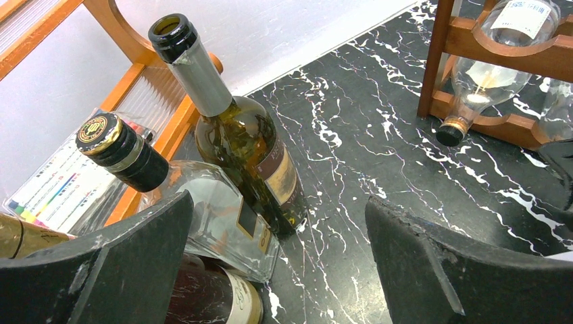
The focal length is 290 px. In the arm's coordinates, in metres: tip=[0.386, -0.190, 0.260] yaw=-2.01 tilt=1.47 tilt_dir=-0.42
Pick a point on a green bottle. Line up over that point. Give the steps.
Green bottle: pixel (244, 142)
Where the gripper would land: (327, 290)
Offset right in the picture ≈ -0.041 m
Offset up in the picture ≈ 0.083 m
Picture right, in the arm's axes = (cos(yaw), sin(yaw)) = (cos(-2.01), sin(-2.01)) = (-0.425, -0.905)
Picture up, in the arm's axes = (-sin(yaw), cos(yaw)) = (0.905, -0.425)
Move = offset right × picture right + offset up × picture up = -0.041 × (-0.425, -0.905) + 0.083 × (0.905, -0.425) = (0.093, 0.002) m
Target = tip + move = (0.386, -0.190) + (0.093, 0.002) = (0.479, -0.188) m
Length of the move = √(0.093² + 0.002²) = 0.093 m
Already lined up (within 0.02 m)? 0.093 ≥ 0.02, so no
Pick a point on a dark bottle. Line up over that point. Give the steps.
Dark bottle: pixel (210, 297)
Where the gripper would land: (327, 290)
Offset right in the picture ≈ -0.085 m
Offset up in the picture ≈ -0.026 m
Picture right, in the arm's axes = (cos(yaw), sin(yaw)) = (cos(-2.01), sin(-2.01)) = (-0.425, -0.905)
Picture up, in the arm's axes = (-sin(yaw), cos(yaw)) = (0.905, -0.425)
Move = offset right × picture right + offset up × picture up = -0.085 × (-0.425, -0.905) + (-0.026) × (0.905, -0.425) = (0.013, 0.088) m
Target = tip + move = (0.386, -0.190) + (0.013, 0.088) = (0.399, -0.102) m
Length of the move = √(0.013² + 0.088²) = 0.089 m
Already lined up (within 0.02 m)? 0.089 ≥ 0.02, so no
